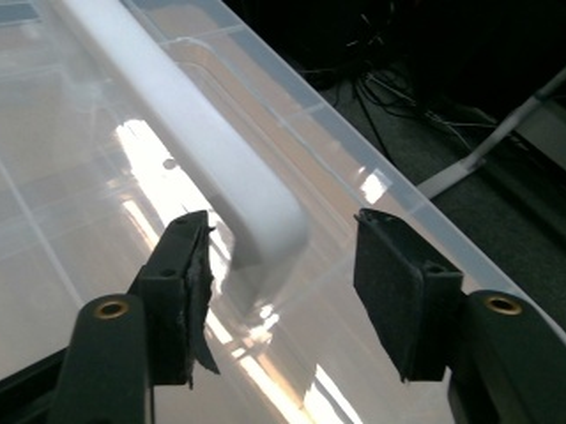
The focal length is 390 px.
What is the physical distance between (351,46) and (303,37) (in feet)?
0.630

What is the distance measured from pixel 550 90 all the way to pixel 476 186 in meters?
0.409

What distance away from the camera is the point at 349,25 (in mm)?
1415

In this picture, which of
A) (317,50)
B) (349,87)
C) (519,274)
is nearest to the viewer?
(519,274)

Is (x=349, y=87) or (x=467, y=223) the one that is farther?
(x=349, y=87)

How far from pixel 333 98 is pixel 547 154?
0.776 meters

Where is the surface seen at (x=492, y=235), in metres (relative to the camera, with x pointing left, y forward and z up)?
(-0.743, 1.427, -0.085)

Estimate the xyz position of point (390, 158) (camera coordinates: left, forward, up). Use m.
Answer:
(-0.401, 1.488, 0.204)

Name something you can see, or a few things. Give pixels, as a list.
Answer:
- long white handle [206, 151]

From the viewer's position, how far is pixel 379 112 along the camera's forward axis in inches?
64.61

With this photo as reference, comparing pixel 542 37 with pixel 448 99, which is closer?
pixel 542 37

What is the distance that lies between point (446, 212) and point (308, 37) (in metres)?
0.835

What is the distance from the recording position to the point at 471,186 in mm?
1545

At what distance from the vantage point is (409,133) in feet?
5.315

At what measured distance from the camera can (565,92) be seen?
1.385 meters

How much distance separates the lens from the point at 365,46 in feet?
5.258

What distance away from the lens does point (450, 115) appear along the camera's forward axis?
68.58 inches

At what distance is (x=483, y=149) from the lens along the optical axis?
4.889 ft
